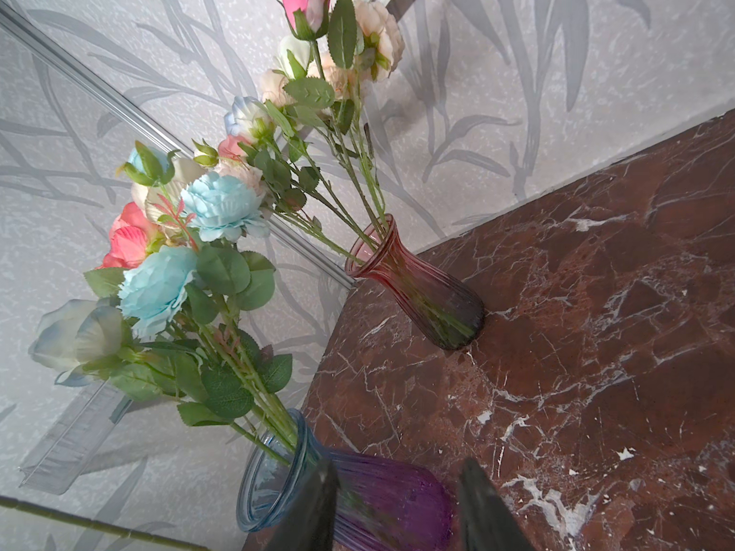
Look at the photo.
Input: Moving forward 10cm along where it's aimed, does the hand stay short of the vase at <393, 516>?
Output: yes
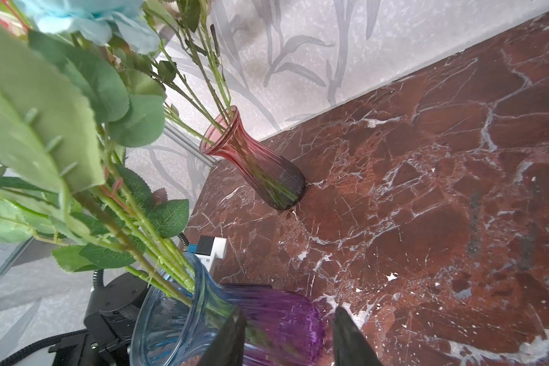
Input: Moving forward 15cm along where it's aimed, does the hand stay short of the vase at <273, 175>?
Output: yes
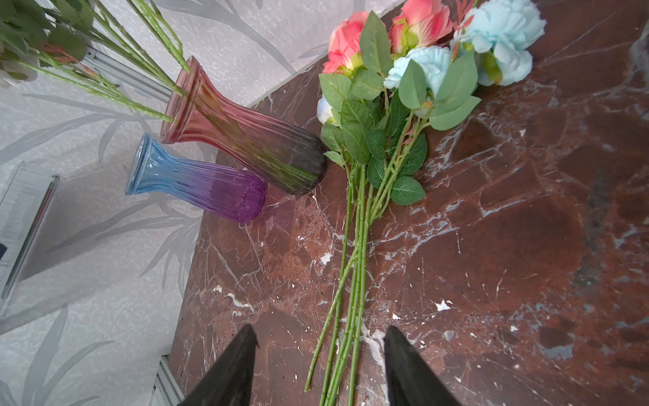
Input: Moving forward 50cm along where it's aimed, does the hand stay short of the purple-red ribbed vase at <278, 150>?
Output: no
